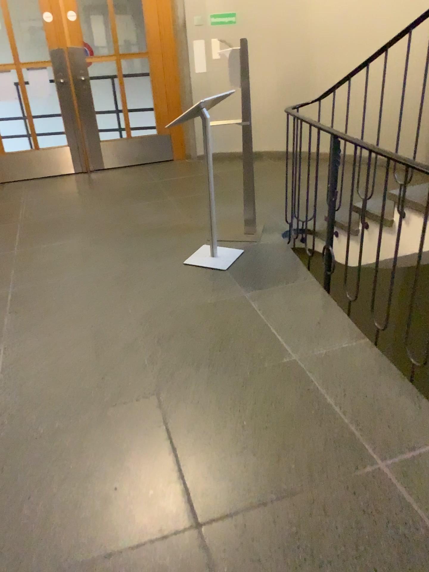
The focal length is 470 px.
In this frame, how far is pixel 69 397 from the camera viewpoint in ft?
6.94

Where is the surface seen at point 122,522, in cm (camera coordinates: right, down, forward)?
(-30, 80, 156)

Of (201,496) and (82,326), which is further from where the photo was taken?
(82,326)

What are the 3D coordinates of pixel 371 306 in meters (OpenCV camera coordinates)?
(0.80, 0.13, 2.39)

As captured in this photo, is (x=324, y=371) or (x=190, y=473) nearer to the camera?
(x=190, y=473)

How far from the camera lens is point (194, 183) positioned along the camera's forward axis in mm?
4898

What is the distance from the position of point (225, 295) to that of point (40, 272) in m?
1.36

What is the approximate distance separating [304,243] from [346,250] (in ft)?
1.48

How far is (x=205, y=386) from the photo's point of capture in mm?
2139

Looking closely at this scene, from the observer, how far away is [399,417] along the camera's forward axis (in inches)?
74.4

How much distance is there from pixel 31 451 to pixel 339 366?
4.52ft

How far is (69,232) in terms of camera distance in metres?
3.93

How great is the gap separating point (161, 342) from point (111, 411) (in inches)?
20.8

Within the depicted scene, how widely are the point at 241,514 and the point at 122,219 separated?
3001 millimetres

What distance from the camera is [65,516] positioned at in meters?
1.59

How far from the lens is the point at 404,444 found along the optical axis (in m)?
1.78

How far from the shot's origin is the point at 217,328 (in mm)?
2551

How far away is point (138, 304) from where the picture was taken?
9.28 ft

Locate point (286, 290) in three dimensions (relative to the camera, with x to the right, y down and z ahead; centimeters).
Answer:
(44, 6, 286)

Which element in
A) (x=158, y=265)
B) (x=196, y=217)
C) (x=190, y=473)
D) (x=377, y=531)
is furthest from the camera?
(x=196, y=217)

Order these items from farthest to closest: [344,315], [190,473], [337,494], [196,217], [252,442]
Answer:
[196,217], [344,315], [252,442], [190,473], [337,494]

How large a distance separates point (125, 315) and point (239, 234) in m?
1.26
